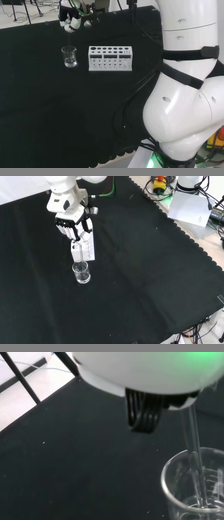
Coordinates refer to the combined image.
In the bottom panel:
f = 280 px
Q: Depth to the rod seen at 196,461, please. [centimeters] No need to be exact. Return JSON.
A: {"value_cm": 25}
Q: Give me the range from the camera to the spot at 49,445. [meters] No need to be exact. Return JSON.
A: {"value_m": 0.46}
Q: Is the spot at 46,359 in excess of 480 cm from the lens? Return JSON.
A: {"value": false}
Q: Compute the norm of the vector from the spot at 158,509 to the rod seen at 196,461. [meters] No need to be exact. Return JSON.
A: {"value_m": 0.10}
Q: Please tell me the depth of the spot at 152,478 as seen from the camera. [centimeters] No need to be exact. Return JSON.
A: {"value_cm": 35}
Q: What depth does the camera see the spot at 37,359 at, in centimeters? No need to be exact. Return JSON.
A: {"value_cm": 232}
